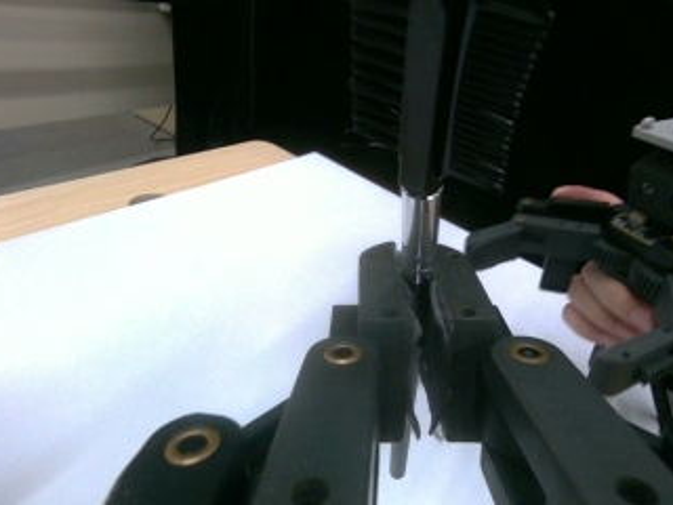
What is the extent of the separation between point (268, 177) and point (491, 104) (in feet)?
1.67

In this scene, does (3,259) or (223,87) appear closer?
(3,259)

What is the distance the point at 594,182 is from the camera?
917mm

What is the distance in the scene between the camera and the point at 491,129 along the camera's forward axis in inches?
3.16

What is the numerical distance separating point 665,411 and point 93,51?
66.13 inches

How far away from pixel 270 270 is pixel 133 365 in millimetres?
147

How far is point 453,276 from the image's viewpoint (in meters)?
0.09

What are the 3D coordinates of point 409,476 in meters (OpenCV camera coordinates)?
(0.046, 0.140, 0.282)

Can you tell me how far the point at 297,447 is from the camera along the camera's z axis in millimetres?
54

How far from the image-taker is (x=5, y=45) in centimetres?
126.5

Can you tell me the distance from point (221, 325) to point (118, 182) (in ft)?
0.88

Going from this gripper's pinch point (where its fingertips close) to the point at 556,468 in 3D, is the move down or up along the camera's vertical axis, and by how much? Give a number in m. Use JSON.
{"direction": "down", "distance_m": 0.017}

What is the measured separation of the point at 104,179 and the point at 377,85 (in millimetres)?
516

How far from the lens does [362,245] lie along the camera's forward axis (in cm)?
49.1

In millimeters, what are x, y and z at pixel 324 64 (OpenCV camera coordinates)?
(-31, -525, 1273)

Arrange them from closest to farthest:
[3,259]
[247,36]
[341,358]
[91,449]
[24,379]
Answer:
1. [341,358]
2. [91,449]
3. [24,379]
4. [3,259]
5. [247,36]

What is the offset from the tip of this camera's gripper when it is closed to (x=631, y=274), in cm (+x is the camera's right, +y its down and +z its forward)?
(14.0, 0.4, 11.9)

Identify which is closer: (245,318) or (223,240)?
(245,318)

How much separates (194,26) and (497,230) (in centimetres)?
123.1

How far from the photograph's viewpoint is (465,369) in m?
0.08

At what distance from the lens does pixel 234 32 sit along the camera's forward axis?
1298mm

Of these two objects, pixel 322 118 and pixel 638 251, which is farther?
pixel 322 118

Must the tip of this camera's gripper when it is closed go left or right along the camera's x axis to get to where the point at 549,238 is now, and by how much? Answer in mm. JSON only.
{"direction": "right", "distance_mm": 107}

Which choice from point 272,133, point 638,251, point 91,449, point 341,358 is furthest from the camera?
point 272,133

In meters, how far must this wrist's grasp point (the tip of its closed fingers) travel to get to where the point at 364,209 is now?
0.45

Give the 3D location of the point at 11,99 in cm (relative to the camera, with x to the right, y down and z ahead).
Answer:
(-91.5, -43.1, 134.3)

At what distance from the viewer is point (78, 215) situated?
458mm
